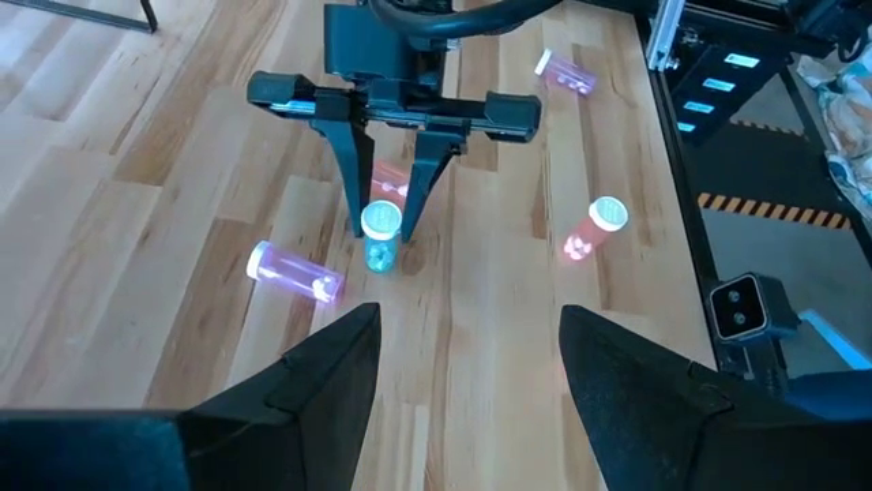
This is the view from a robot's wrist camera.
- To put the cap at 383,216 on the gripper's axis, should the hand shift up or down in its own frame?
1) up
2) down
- 2)
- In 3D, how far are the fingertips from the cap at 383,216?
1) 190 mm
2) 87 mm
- 1)
